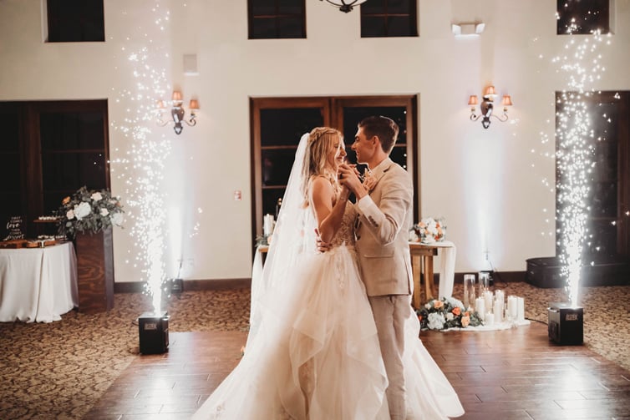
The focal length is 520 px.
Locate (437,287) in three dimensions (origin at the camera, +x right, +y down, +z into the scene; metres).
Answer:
(1.78, 1.13, 7.63)

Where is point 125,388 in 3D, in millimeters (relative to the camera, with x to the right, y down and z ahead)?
(-1409, 1332, 3900)

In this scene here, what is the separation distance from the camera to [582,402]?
138 inches

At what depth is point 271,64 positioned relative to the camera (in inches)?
301

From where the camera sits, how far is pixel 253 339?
10.5 feet

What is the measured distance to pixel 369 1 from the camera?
783 cm

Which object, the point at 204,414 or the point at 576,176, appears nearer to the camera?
the point at 204,414

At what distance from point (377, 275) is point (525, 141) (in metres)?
5.89

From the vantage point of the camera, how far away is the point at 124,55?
24.8 feet

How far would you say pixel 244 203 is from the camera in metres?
7.71

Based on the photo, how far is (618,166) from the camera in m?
7.98

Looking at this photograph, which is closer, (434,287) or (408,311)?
(408,311)

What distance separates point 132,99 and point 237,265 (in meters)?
2.86

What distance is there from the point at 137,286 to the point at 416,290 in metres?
4.12

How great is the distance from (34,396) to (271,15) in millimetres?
5951

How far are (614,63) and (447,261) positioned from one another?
4463mm

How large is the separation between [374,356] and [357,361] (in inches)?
3.8

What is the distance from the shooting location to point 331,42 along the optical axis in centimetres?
762

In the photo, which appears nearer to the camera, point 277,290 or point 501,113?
point 277,290

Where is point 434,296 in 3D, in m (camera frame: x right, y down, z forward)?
(1.58, 1.15, 6.92)

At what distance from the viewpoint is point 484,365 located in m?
4.30
